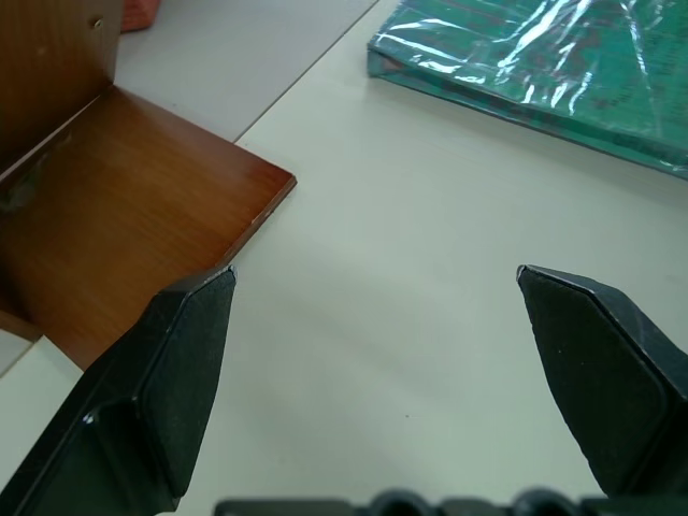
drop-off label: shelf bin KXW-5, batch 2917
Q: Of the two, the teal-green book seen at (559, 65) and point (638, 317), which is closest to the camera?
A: point (638, 317)
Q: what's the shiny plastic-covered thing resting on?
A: the white tabletop
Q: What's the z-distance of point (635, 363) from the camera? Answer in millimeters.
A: 64 millimeters
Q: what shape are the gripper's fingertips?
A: they're wedge-like, narrowing toward the tips.
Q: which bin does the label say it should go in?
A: bin KXW-5
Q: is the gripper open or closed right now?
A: it's open
